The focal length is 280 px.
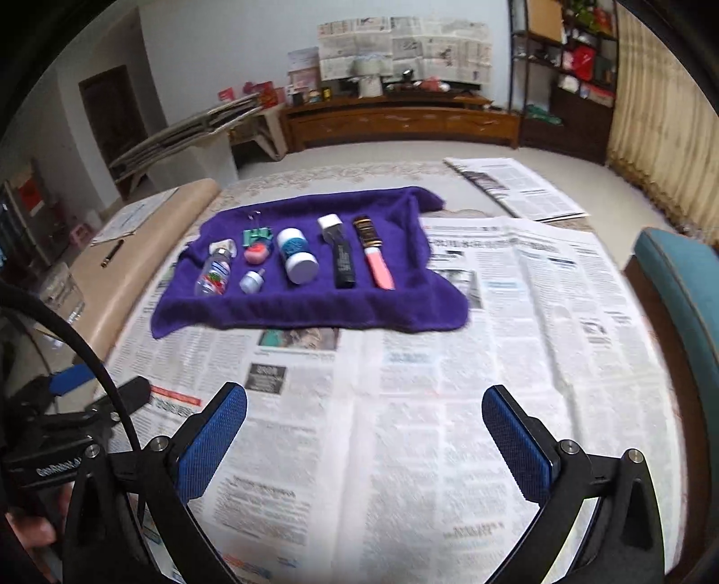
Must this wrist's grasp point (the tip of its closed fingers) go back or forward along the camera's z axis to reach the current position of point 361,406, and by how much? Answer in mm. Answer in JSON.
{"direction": "forward", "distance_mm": 97}

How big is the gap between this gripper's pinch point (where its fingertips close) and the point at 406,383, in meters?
0.116

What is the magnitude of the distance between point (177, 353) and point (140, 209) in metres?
0.548

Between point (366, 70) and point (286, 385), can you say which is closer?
point (286, 385)

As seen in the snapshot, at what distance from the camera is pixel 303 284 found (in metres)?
0.322

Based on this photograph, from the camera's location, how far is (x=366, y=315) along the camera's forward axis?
0.268m

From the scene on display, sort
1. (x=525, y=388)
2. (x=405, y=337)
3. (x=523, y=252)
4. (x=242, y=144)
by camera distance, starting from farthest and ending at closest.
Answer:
(x=242, y=144) > (x=523, y=252) > (x=405, y=337) > (x=525, y=388)

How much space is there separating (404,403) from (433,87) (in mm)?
2112

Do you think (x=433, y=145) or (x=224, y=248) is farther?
(x=433, y=145)

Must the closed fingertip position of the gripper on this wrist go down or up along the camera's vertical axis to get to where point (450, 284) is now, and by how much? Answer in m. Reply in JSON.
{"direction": "up", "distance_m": 0.059}

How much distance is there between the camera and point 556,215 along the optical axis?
0.374 meters

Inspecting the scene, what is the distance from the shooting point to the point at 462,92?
1.538 metres

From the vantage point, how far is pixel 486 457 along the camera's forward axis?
18.3 cm

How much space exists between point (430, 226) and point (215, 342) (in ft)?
1.062

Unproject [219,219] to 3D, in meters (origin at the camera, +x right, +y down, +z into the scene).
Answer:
(-0.247, -0.149, 0.408)

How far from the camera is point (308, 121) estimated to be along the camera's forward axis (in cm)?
172.3

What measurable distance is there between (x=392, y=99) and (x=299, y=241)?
190.4 centimetres

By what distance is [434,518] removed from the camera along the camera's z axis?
0.158 m

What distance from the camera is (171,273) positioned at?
38.8cm

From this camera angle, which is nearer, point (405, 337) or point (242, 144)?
point (405, 337)

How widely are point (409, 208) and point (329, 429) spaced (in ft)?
0.942

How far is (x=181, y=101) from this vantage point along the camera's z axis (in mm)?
1732

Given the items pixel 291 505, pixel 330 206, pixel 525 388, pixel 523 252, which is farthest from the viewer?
pixel 330 206

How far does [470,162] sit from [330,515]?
651 mm

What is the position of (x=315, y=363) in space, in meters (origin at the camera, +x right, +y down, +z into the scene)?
(-0.046, 0.054, 0.257)

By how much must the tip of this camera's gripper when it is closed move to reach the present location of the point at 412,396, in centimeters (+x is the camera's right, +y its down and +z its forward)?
(4.0, 4.0, 9.8)

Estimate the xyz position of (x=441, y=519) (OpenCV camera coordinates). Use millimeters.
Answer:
(57, 159, 156)
